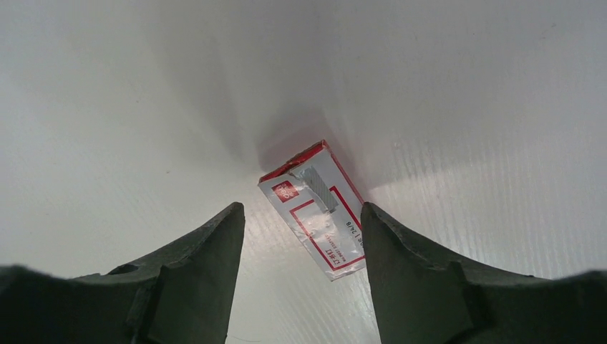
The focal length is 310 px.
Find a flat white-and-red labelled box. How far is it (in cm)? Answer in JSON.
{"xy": [322, 215], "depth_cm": 15.6}
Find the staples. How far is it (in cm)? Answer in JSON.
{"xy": [319, 188], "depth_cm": 15.1}
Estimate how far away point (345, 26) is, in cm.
13.0
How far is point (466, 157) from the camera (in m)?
0.148
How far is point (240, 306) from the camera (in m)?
0.205
